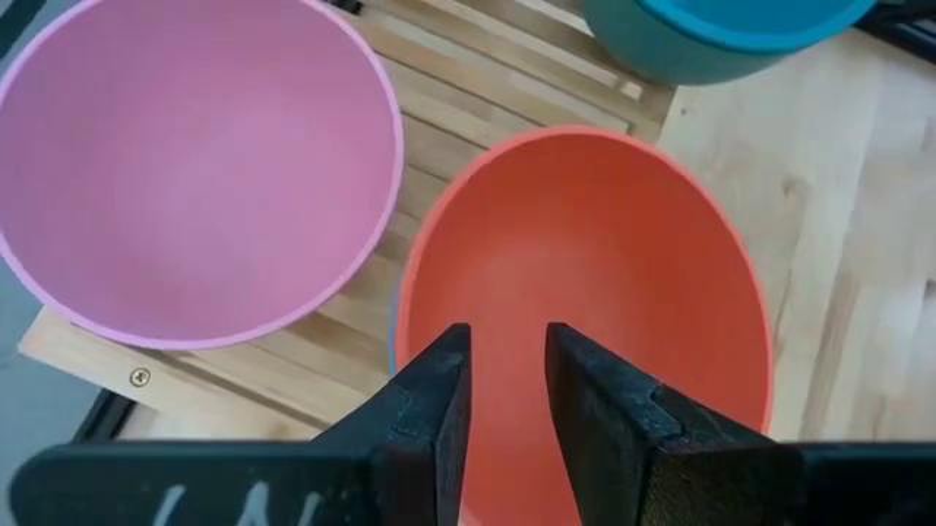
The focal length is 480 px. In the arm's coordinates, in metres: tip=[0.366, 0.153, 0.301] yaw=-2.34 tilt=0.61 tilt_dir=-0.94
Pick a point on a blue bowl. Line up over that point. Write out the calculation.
Blue bowl: at (688, 41)
Where the gripper would land: (443, 380)
Offset right in the picture ≈ 0.095 m
Offset up in the picture ≈ 0.142 m
Picture right, in the arm's axes = (cos(yaw), sin(yaw)) = (cos(-2.34), sin(-2.34)) = (-0.696, -0.718)
Picture up, in the arm's axes = (-sin(yaw), cos(yaw)) = (0.718, -0.696)
Move = offset right × picture right + offset up × picture up = 0.095 × (-0.696, -0.718) + 0.142 × (0.718, -0.696) = (0.036, -0.167) m
New position = tip + move = (0.366, 0.153) + (0.036, -0.167) = (0.402, -0.014) m
Length of the move = √(0.036² + (-0.167)²) = 0.171 m
Lined up to begin with (within 0.02 m)? 0.171 ≥ 0.02, so no
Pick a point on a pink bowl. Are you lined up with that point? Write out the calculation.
Pink bowl: at (202, 129)
Where the gripper would land: (443, 380)
Offset right in the picture ≈ -0.127 m
Offset up in the picture ≈ 0.112 m
Picture right, in the arm's axes = (cos(yaw), sin(yaw)) = (cos(-2.34), sin(-2.34)) = (-0.696, -0.718)
Picture up, in the arm's axes = (-sin(yaw), cos(yaw)) = (0.718, -0.696)
Move = offset right × picture right + offset up × picture up = -0.127 × (-0.696, -0.718) + 0.112 × (0.718, -0.696) = (0.169, 0.013) m
New position = tip + move = (0.366, 0.153) + (0.169, 0.013) = (0.535, 0.166) m
Length of the move = √(0.169² + 0.013²) = 0.169 m
Lined up (within 0.02 m)? 0.169 ≥ 0.02, so no
